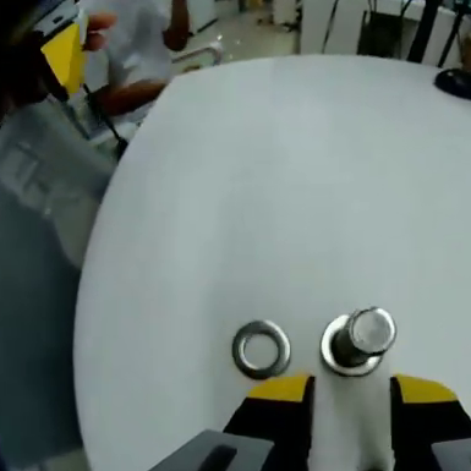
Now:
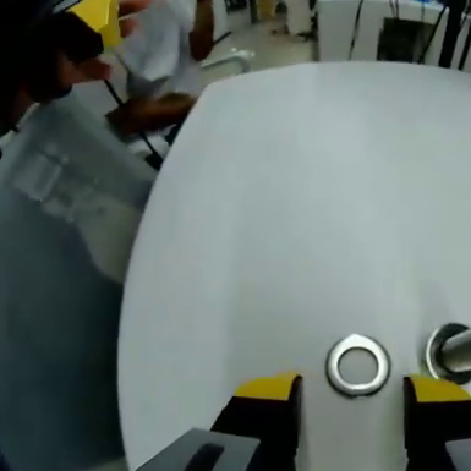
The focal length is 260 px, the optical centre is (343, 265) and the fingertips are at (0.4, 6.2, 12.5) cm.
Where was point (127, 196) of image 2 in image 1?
[89, 186]
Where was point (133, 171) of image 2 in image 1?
[94, 164]
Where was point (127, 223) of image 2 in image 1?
[89, 212]
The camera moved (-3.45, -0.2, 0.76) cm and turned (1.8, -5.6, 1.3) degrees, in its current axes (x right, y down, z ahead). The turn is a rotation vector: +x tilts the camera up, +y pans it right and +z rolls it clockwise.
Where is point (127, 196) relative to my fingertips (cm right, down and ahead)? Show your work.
In image 1: (89, 186)
Lens distortion: too large to triangulate
Estimated depth ≈ 17.9 cm
Right of the camera ≈ -20.7 cm
Down from the camera ≈ -6.6 cm
From the fingertips = (right, down, depth) - fingertips = (-20.7, -6.6, 17.9) - (0.4, 6.2, 12.5) = (-21.1, -12.8, 5.4) cm
Is that point where the fingertips would close? no
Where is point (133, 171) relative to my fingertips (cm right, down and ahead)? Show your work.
In image 1: (94, 164)
Lens distortion: too large to triangulate
Estimated depth ≈ 18.4 cm
Right of the camera ≈ -20.9 cm
Down from the camera ≈ -9.3 cm
From the fingertips = (right, down, depth) - fingertips = (-20.9, -9.3, 18.4) - (0.4, 6.2, 12.5) = (-21.3, -15.5, 5.9) cm
Is that point where the fingertips would close? no
